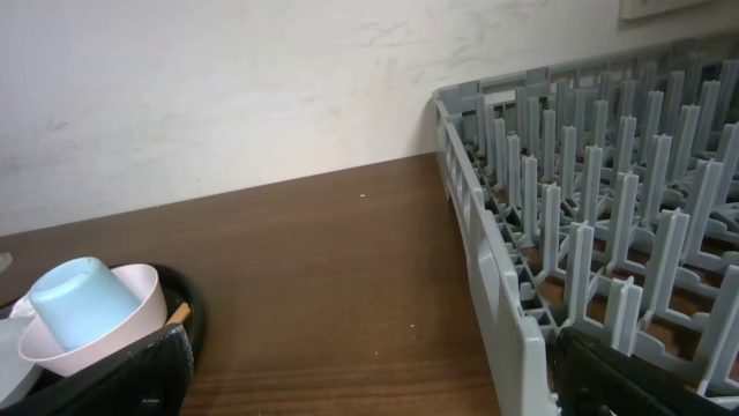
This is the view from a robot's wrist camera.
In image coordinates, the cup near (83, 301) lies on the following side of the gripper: left.
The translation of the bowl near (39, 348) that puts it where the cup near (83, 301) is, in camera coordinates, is 41 millimetres right, 42 millimetres up and 3 millimetres back.
